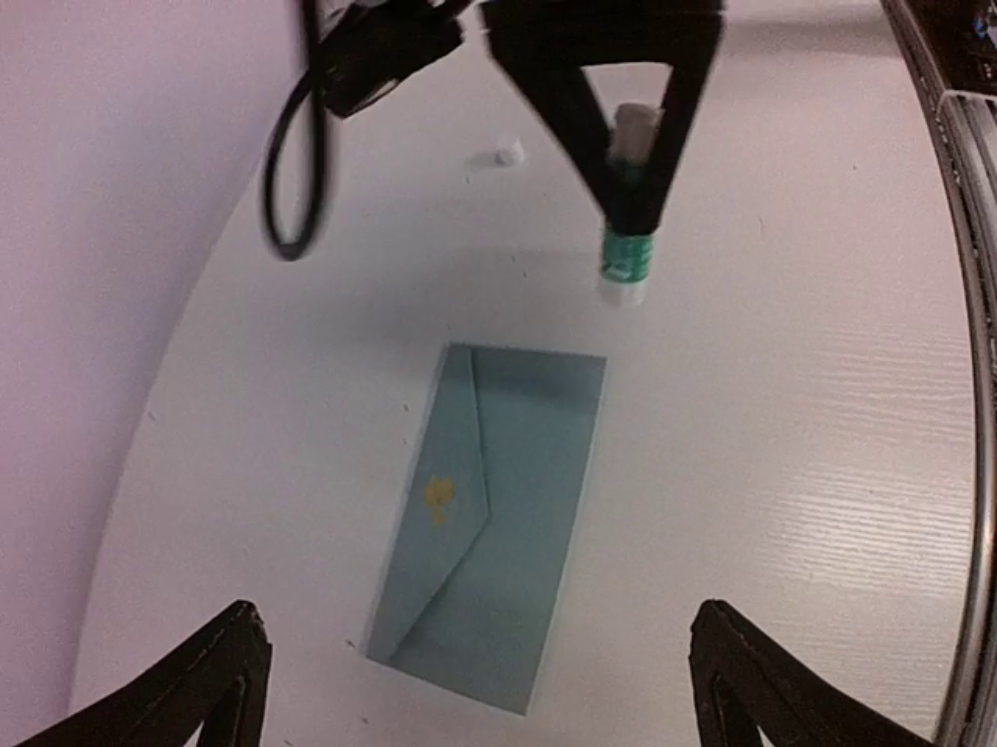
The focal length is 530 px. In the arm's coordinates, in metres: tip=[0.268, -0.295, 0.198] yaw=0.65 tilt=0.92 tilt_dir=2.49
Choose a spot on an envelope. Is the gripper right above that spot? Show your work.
Envelope: pixel (469, 595)
Going straight down, the gripper lands at: (603, 607)
Offset right in the picture ≈ -0.077 m
Offset up in the picture ≈ 0.008 m
Picture right, in the arm's axes = (cos(yaw), sin(yaw)) = (cos(0.65), sin(0.65)) = (0.796, 0.605)
Picture up, in the arm's axes = (-sin(yaw), cos(yaw)) = (-0.605, 0.796)
Move = offset right · picture right + offset up · picture up = -0.077 · (0.796, 0.605) + 0.008 · (-0.605, 0.796) = (-0.066, -0.040) m
New position = tip + move = (0.268, -0.295) + (-0.066, -0.040) = (0.202, -0.335) m
Length of the move = √((-0.066)² + (-0.040)²) = 0.077 m
Lined up (within 0.02 m)? 0.077 ≥ 0.02, so no
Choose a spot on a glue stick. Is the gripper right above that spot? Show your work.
Glue stick: pixel (625, 265)
Going straight down, the gripper lands at: (603, 607)
Offset right in the picture ≈ 0.032 m
Offset up in the picture ≈ 0.130 m
Picture right, in the arm's axes = (cos(yaw), sin(yaw)) = (cos(0.65), sin(0.65)) = (0.796, 0.605)
Picture up, in the arm's axes = (-sin(yaw), cos(yaw)) = (-0.605, 0.796)
Move = offset right · picture right + offset up · picture up = 0.032 · (0.796, 0.605) + 0.130 · (-0.605, 0.796) = (-0.053, 0.123) m
New position = tip + move = (0.268, -0.295) + (-0.053, 0.123) = (0.215, -0.172) m
Length of the move = √((-0.053)² + 0.123²) = 0.134 m
Lined up (within 0.02 m)? 0.134 ≥ 0.02, so no
